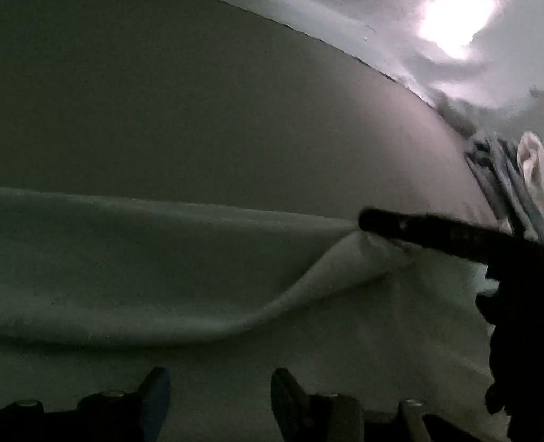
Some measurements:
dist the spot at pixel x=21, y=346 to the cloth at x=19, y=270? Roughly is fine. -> About 0.03 meters apart.
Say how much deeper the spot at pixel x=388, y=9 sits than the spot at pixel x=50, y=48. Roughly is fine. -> About 0.23 meters.
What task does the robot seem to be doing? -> Handling or folding fabric
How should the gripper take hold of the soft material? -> Pinch an edge or fold gently
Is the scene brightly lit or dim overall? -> Dim, with one bright glare spot
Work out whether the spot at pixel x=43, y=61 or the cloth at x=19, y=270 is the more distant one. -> That would be the spot at pixel x=43, y=61.
